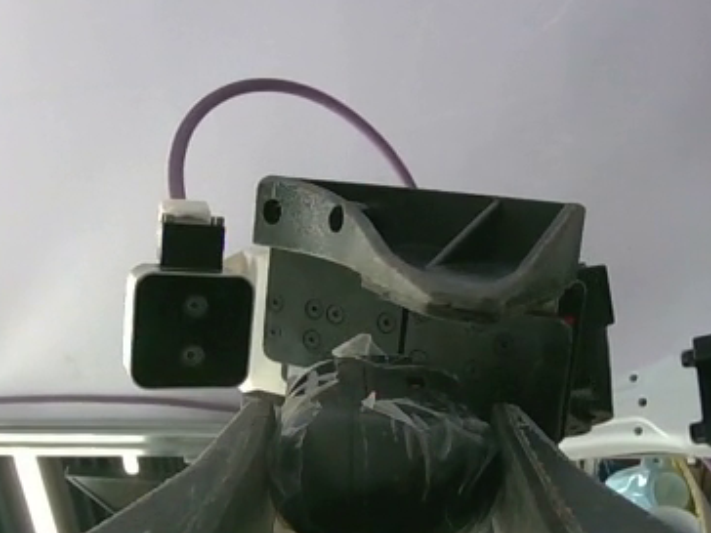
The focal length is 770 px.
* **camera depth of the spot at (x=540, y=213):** 8 inches
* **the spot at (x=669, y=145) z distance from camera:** 28 inches
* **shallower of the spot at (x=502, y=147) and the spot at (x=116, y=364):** The spot at (x=502, y=147)
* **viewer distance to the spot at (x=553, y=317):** 8 inches
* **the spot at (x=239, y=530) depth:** 4 inches
